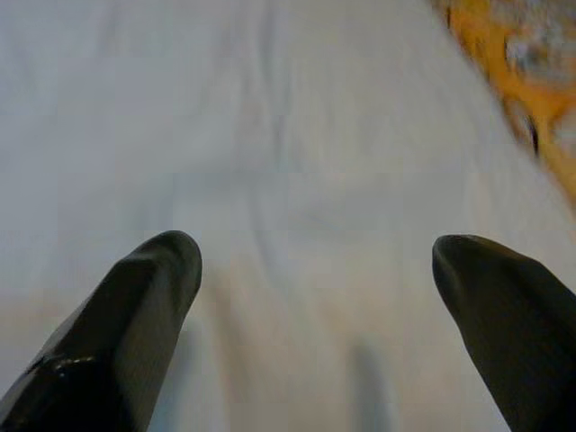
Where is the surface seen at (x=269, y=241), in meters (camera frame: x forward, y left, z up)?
(0.182, 0.010, -0.015)

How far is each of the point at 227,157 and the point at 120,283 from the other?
0.15 meters

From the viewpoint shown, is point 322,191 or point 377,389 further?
point 322,191

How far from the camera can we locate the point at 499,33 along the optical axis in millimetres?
548

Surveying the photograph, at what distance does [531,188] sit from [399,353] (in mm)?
205

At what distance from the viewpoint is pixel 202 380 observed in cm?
13.7

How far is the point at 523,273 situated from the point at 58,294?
0.15 metres

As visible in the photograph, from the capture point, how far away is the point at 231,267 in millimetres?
167

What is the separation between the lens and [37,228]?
0.487ft

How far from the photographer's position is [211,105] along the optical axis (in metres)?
0.24

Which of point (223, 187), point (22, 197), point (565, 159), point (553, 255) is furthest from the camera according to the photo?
point (565, 159)

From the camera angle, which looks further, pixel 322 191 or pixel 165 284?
pixel 322 191

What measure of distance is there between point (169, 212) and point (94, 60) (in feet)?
0.43

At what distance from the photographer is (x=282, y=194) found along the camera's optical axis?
204mm

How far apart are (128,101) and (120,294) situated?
18.1 centimetres

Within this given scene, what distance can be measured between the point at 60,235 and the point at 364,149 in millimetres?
190

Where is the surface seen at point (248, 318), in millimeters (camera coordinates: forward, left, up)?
(156, 17, -46)

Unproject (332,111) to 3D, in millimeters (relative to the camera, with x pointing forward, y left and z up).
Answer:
(278, -34, 77)

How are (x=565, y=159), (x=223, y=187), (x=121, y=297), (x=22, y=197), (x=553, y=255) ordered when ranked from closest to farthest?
1. (x=121, y=297)
2. (x=22, y=197)
3. (x=223, y=187)
4. (x=553, y=255)
5. (x=565, y=159)

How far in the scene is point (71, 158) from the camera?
0.575 ft

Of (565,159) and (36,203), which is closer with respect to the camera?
(36,203)

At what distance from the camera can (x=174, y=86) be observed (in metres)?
0.24

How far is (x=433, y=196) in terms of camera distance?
24.6 centimetres
